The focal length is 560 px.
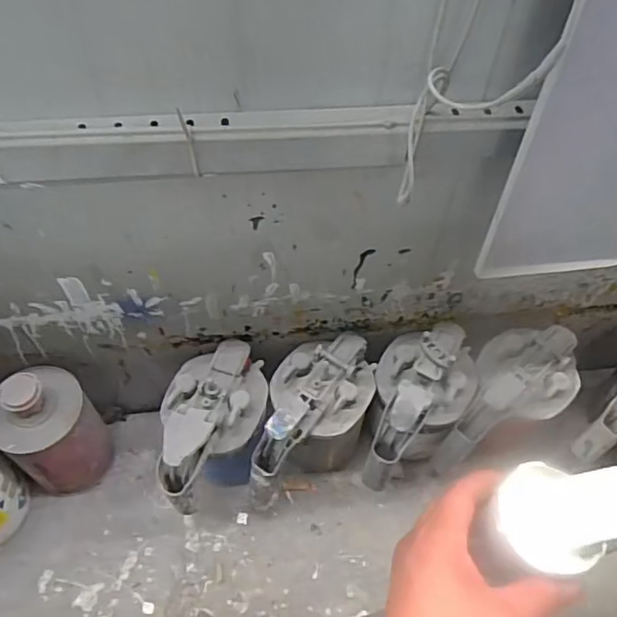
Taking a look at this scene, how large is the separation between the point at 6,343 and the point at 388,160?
0.46 metres

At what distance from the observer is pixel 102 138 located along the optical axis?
1.262ft

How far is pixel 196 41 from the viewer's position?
380mm

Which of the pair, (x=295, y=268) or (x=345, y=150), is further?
(x=295, y=268)

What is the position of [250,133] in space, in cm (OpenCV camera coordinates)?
(-4.1, -12.6, 40.4)

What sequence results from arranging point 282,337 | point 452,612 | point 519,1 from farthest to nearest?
point 282,337 > point 519,1 > point 452,612

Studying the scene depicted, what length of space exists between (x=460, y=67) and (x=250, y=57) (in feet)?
0.49

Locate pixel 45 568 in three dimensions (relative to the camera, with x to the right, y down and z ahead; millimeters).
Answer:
(-301, 298, 645)

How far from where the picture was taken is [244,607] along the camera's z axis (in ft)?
2.06

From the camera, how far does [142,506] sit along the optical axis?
2.253ft

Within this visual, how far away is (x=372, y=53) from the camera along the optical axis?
0.39m

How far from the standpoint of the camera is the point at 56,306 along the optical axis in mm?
567

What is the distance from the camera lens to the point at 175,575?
2.123 ft

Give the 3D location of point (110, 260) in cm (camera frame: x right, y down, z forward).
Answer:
(-18.4, -4.5, 52.1)

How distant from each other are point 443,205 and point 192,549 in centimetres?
48.2

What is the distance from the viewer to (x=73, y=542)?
2.161 feet

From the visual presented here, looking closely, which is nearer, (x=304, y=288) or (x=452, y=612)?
(x=452, y=612)

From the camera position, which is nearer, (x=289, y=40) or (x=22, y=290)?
(x=289, y=40)

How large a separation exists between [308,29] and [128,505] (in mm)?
574

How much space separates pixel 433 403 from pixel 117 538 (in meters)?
0.40

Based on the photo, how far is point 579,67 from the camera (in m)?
0.34

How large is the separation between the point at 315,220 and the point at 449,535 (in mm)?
296

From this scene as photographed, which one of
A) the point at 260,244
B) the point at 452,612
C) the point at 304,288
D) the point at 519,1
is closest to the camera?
the point at 452,612
